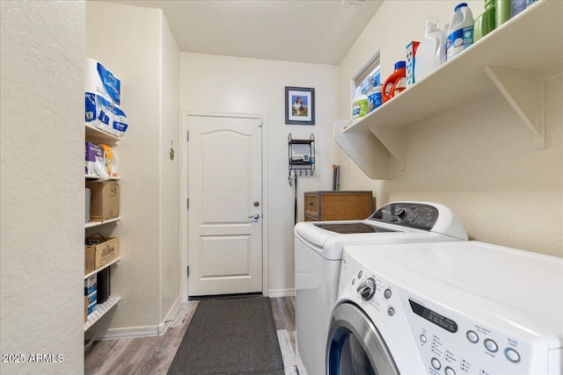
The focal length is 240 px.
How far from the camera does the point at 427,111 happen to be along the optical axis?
1237 mm

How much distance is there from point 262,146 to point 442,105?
1.81 m

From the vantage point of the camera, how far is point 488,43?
66cm

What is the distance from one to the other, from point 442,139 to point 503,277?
90 cm

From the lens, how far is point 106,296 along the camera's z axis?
1776mm

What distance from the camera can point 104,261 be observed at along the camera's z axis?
164cm

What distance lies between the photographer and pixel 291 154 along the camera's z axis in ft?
8.81

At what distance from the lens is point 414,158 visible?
1483mm

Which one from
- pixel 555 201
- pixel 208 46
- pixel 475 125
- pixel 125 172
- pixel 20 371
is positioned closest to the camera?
pixel 20 371

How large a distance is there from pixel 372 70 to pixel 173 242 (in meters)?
2.48

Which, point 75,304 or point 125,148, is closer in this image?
point 75,304

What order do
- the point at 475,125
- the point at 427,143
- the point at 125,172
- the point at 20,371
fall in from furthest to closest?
the point at 125,172 → the point at 427,143 → the point at 475,125 → the point at 20,371

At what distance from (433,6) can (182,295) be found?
3094mm

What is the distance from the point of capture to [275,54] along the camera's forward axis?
2564 millimetres

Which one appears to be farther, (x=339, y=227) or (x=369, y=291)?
(x=339, y=227)

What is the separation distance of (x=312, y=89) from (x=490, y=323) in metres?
2.74

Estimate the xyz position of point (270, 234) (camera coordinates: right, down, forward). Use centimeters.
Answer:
(-12, 53, 266)

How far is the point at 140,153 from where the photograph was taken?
1.89 metres

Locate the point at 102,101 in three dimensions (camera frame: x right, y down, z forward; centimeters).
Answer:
(-119, -57, 157)

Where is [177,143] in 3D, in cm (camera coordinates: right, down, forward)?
(-108, -46, 245)

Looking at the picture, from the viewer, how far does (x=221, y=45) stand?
2420 mm

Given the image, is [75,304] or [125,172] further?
[125,172]

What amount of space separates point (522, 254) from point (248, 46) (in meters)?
2.63
